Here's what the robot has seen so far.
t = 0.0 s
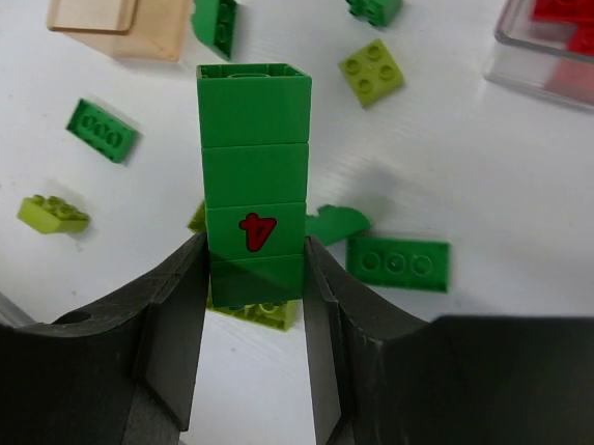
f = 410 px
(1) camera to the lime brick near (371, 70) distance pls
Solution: 26.6 centimetres.
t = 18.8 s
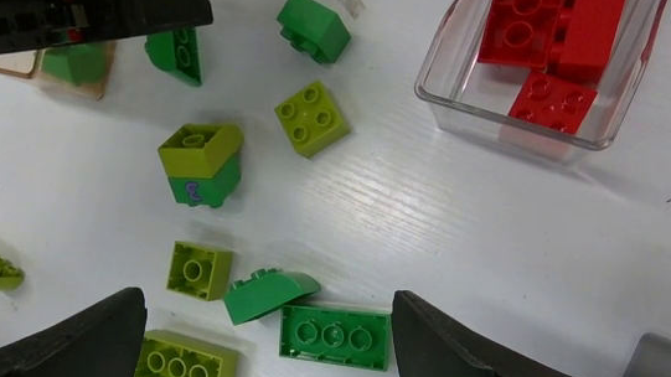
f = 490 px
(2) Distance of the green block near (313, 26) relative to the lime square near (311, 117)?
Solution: 4.8 centimetres.
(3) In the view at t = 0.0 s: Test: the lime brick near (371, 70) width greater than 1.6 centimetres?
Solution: Yes.
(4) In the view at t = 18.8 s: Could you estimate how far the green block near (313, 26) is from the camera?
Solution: 26.6 centimetres.
